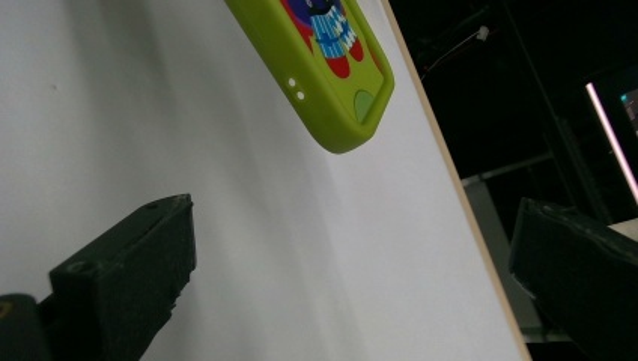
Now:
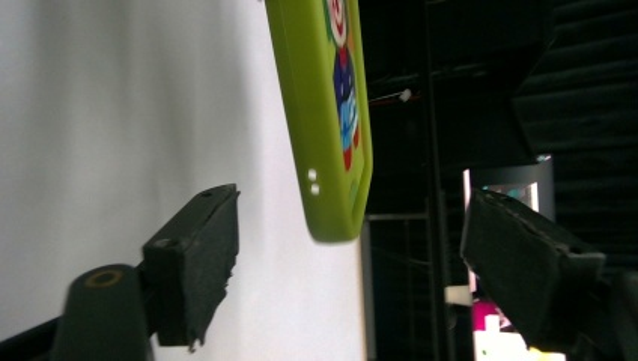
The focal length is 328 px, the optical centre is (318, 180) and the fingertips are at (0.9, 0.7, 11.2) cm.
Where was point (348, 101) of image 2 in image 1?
[327, 15]
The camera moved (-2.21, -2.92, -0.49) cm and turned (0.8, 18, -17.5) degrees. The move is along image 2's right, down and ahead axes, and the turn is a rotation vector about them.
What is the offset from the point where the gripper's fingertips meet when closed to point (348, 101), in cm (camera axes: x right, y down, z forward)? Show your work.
Match in image 1: (327, 15)
Lens distortion: small
Without the rotation = (327, 15) rotated by (-0.8, -18, 17.5) degrees = (274, 13)
Shift in y = 13 - 101 = -88 px
Pixels from centre = 13 - 180 = -167 px
Depth = (focal length * move down - pixels from centre * move ahead) / shift = (328 * (-2.92) - (-167) * (-0.49)) / (-88) = (-957.76 - 81.83) / (-88) = -1039.59 / (-88) = 11.8 cm
Right of the camera = (x - centre x) * depth / focal length = (348 - 318) * 11.8 / 328 = 1.1 cm
Down from the camera = (y - centre y) * depth / focal length = (101 - 180) * 11.8 / 328 = -2.8 cm
Offset = (right, down, depth) - fingertips = (1.1, -2.8, 11.8) - (0.9, 0.7, 11.2) = (0.2, -3.5, 0.6) cm
Is that point where the fingertips would close? no
